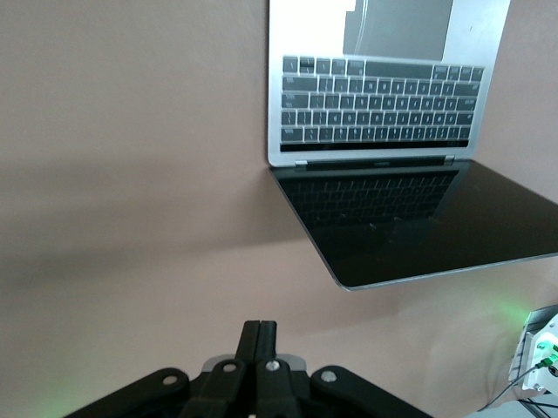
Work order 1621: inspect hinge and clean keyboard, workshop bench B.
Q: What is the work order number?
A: 1621
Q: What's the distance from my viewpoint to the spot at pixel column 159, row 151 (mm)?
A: about 357 mm
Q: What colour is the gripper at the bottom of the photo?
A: The gripper is black.
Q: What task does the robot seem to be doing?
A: Possibly closing or opening a laptop
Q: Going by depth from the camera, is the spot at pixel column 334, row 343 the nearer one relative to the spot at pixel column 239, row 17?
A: no
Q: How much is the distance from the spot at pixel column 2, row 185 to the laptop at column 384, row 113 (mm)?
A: about 417 mm
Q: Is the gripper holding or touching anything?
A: No, the gripper does not appear to be holding or touching anything.
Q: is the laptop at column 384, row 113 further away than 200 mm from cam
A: yes
